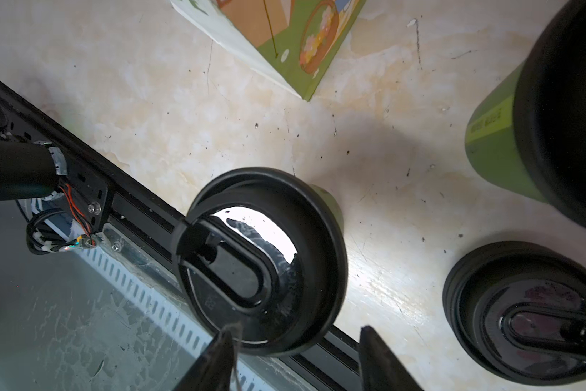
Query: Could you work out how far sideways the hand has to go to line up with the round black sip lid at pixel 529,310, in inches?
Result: 5.9 right
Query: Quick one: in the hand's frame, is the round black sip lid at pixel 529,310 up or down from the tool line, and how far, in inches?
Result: 1.5 down
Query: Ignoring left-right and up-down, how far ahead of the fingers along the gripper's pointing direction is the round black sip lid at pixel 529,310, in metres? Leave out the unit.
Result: 0.044
